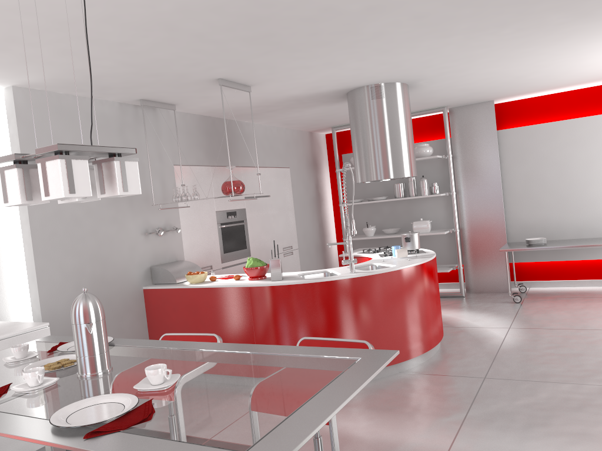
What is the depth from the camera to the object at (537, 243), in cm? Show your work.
Opposite edges: (526, 244), (546, 242)
Actual span across the line of sight ≈ 26.1 cm
Span in the image = sqrt((546 - 526)^2 + (244 - 242)^2) = 20 px
Focal length ≈ 520 px
Distance from the camera = focal length * actual span / span in the image = 520 * 26.1 / 20 = 678.6 cm
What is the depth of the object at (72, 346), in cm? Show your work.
Opposite edges: (57, 348), (112, 341)
Actual span across the line of sight ≈ 22.5 cm
Span in the image = sqrt((112 - 57)^2 + (348 - 341)^2) = 55 px
Distance from the camera = focal length * actual span / span in the image = 520 * 22.5 / 55 = 212.7 cm
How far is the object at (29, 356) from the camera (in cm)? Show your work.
Opposite edges: (4, 361), (37, 353)
Actual span across the line of sight ≈ 13.3 cm
Span in the image = sqrt((37 - 4)^2 + (361 - 353)^2) = 34 px
Distance from the camera = focal length * actual span / span in the image = 520 * 13.3 / 34 = 203.4 cm
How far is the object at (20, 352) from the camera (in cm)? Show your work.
Opposite edges: (10, 347), (28, 347)
Actual span across the line of sight ≈ 7.2 cm
Span in the image = 28 - 10 = 18 px
Distance from the camera = focal length * actual span / span in the image = 520 * 7.2 / 18 = 208.0 cm
